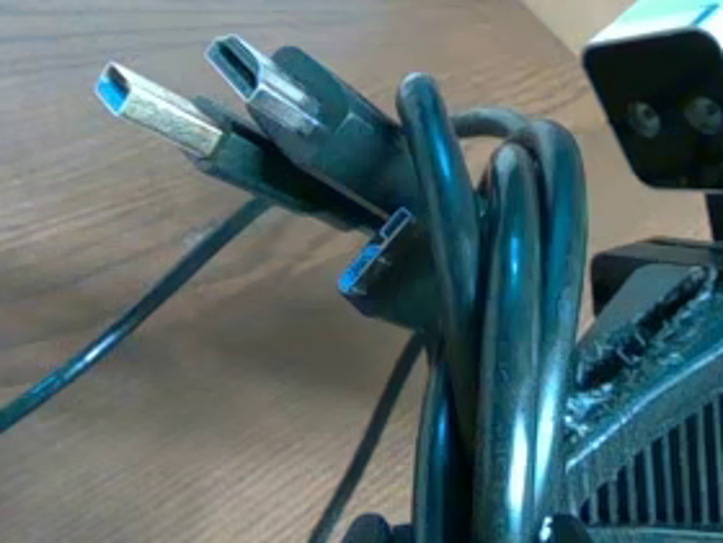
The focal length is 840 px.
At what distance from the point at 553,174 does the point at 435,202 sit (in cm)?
1.5

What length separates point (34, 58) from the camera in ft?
1.815

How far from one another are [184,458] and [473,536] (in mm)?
361

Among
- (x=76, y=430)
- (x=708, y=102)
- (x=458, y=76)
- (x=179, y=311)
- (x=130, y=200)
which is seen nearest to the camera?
(x=708, y=102)

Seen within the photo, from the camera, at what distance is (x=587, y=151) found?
0.776m

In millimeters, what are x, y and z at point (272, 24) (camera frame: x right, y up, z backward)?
(-69, 196, -682)

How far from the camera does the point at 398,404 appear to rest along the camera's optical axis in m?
0.499

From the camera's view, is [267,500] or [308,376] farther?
[308,376]

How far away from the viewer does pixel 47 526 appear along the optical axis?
1.247 ft

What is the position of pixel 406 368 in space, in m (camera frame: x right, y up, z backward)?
(0.029, -0.059, -0.518)

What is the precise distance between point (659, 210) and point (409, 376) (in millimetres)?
377

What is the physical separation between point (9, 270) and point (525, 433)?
1.354 feet

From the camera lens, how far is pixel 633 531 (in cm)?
16.0

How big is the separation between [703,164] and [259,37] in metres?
0.532

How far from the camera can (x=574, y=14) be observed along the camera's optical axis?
34.76 inches

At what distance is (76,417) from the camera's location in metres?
0.416

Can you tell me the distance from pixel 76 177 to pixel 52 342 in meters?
0.115

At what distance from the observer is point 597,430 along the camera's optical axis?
5.85 inches

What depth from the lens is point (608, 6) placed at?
85.4 centimetres

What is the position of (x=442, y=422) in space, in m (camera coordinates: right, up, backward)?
(0.009, -0.017, -0.093)

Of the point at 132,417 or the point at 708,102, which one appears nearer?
the point at 708,102

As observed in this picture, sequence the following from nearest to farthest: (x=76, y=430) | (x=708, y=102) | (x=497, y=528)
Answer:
(x=497, y=528)
(x=708, y=102)
(x=76, y=430)

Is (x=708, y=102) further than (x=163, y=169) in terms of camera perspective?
No
